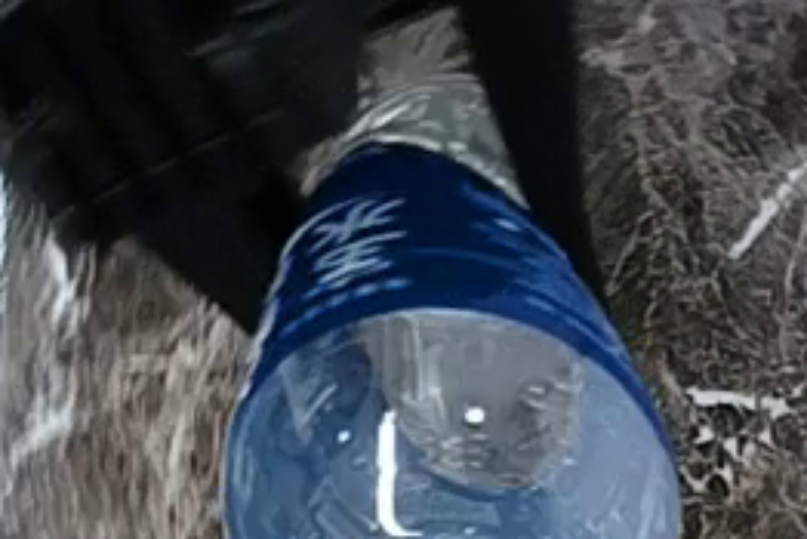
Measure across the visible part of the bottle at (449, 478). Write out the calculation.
Physical size ≈ 5.5 cm
Edge pixels: (226, 478), (676, 478)
Apparent size = 676 - 226 = 450 px
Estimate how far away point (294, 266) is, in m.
0.148
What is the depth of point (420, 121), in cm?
17.2
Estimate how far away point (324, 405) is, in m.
0.115
